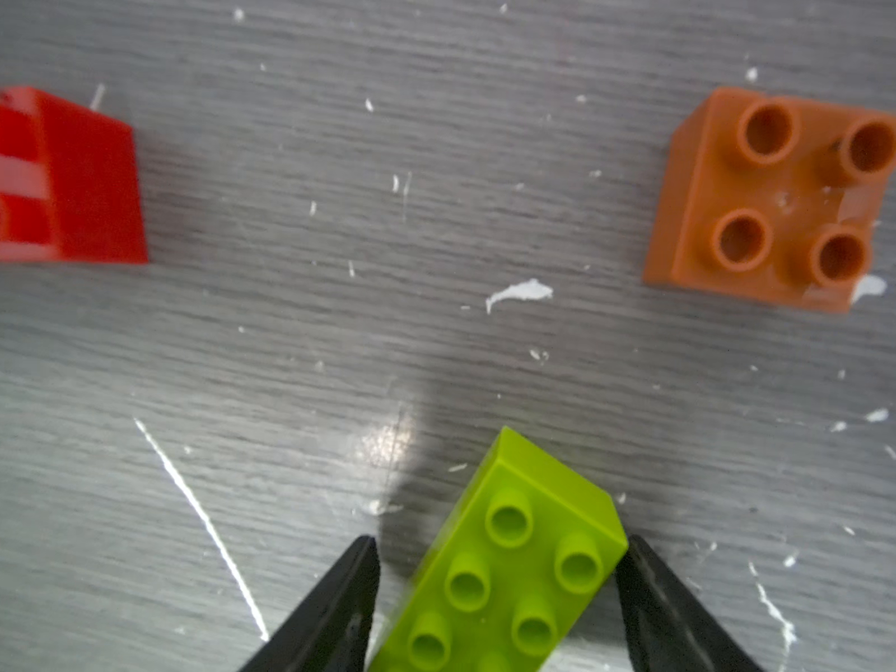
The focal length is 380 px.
<question>Should the hand be moved left or right to match up with the red lego brick near [63, 187]? Answer in a sentence.</question>
<answer>Relative to the end effector, the red lego brick near [63, 187] falls on the left.</answer>
<question>Based on the wrist camera, what up or down move of the end effector aligns it with the red lego brick near [63, 187]? Answer in a sentence.</question>
<answer>In the gripper's frame, the red lego brick near [63, 187] sits relative to its pointing line, up or down, at 7.9 centimetres up.</answer>
<question>What 3D move, in the hand's own frame, puts the fingertips on the lime green lego brick near [530, 547]? Answer in a sentence.</question>
<answer>Reaching the lime green lego brick near [530, 547] means the fingers travel 0.5 centimetres to the right, 1.7 centimetres up and 1.1 centimetres back.</answer>
<question>What is the projected distance from the fingertips to the red lego brick near [63, 187] along the approach direction? Answer in a sentence.</question>
<answer>The approach-axis offset between the TCP and the red lego brick near [63, 187] is 1.9 centimetres.</answer>
